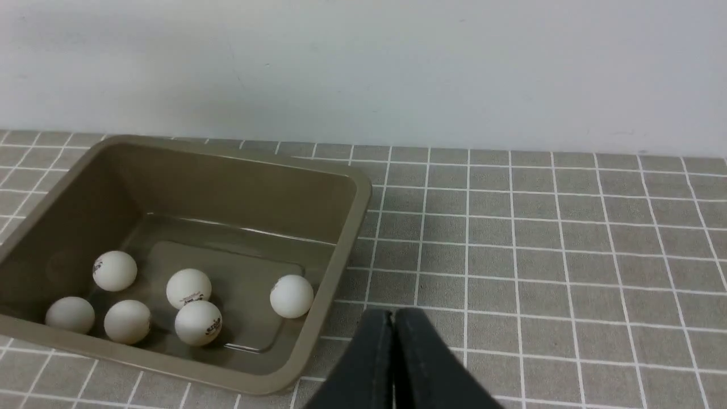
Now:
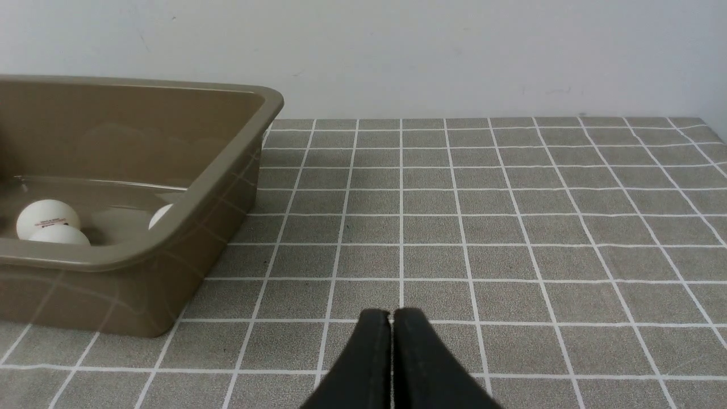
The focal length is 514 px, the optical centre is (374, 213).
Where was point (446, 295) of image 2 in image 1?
[501, 370]
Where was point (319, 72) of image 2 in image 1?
[396, 111]
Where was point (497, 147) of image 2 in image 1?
[556, 194]
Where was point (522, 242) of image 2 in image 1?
[568, 316]
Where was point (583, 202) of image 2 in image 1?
[625, 271]
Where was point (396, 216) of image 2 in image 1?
[462, 277]
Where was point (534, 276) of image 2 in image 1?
[573, 354]
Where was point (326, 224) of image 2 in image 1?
[404, 283]
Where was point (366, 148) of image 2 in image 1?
[437, 188]
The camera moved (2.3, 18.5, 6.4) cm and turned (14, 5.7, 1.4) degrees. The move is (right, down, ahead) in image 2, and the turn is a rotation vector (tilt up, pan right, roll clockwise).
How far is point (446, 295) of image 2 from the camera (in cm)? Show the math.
Same point in image 1: (501, 370)
Lens distortion: small
With the camera's turn undone = (501, 370) rotated by (-14, -5.7, -1.4) degrees = (465, 513)
Parallax in y = 513 − 295 = 218 px
Pixels from centre = 513 − 213 = 300 px
Depth = (focal length × move down − pixels from centre × move ahead) ÷ parallax = (514 × 18.5 − 300 × 6.4) ÷ 218 = (9509 − 1920) ÷ 218 = 7589 ÷ 218 = 34.8 cm
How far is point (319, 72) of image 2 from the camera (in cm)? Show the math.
Same point in image 1: (396, 111)
Lens distortion: small
With the camera's turn undone = (396, 111) rotated by (-14, -5.7, -1.4) degrees = (344, 238)
Parallax in y = 238 − 72 = 166 px
Pixels from centre = 238 − 213 = 25 px
Depth = (focal length × move down − pixels from centre × move ahead) ÷ parallax = (514 × 18.5 − 25 × 6.4) ÷ 166 = (9509 − 160) ÷ 166 = 9349 ÷ 166 = 56.3 cm
